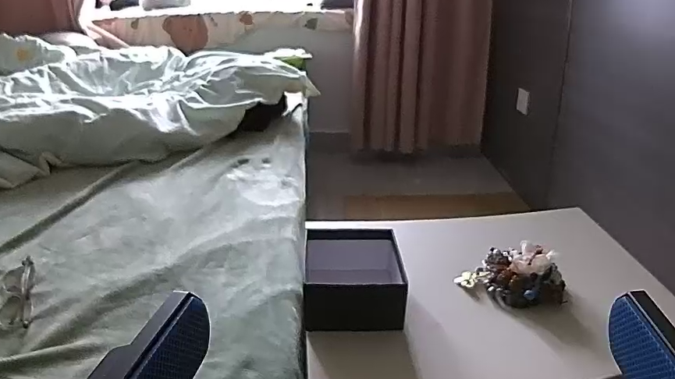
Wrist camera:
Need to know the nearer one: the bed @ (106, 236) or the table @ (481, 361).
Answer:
The table.
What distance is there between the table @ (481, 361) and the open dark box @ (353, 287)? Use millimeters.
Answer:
About 140 mm.
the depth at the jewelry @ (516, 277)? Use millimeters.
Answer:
About 513 mm.
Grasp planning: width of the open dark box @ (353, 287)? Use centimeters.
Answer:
About 10.0 cm.
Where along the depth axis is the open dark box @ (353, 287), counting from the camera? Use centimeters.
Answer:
About 43.9 cm.
